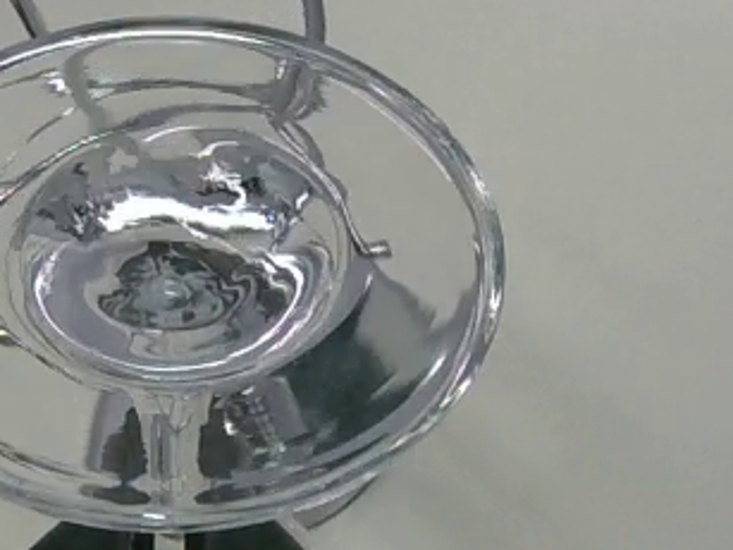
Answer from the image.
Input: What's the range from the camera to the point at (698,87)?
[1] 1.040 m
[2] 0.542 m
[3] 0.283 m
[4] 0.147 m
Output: [2]
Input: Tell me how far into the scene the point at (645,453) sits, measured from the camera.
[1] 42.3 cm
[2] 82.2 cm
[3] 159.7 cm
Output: [1]
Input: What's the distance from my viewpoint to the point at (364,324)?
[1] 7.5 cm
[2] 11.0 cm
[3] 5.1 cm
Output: [2]
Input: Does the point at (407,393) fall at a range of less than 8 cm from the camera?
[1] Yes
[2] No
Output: [2]
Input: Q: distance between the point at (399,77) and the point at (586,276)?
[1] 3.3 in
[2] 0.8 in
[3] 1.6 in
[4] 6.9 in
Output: [4]
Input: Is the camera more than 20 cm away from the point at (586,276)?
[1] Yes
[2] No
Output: [1]
